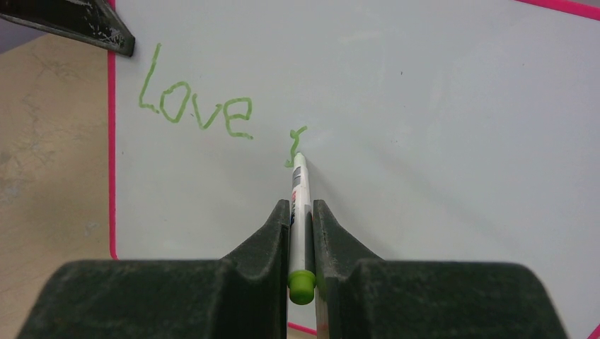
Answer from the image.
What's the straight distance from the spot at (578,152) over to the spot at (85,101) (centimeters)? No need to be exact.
54 cm
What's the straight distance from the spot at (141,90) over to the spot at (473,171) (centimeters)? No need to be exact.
24 cm
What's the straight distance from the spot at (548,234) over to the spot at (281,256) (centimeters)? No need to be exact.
22 cm
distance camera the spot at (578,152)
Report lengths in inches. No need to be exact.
8 in
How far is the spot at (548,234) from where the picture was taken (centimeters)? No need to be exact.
22 cm
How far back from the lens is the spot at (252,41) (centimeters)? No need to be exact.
20 cm
